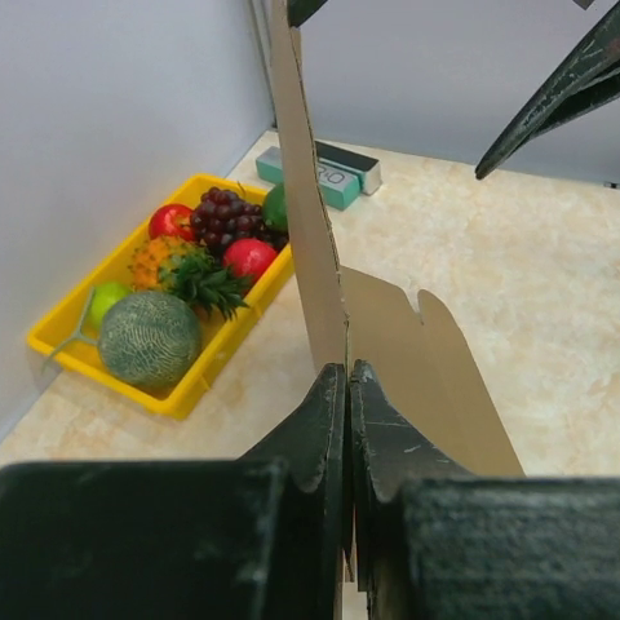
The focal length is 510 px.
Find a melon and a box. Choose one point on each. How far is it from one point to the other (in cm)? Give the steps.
Melon: at (151, 332), depth ≈ 56.9 cm
Box: at (224, 336), depth ≈ 61.9 cm
Gap in the image plane ≈ 7.0 cm
Depth gap = 61.9 - 56.9 = 5.0 cm
Straight-line distance = sqrt(gap in the image plane^2 + depth gap^2) = sqrt(7.0^2 + 5.0^2) = 8.6 cm
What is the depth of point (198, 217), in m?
0.706
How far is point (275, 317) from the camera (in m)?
0.709
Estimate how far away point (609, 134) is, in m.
0.817
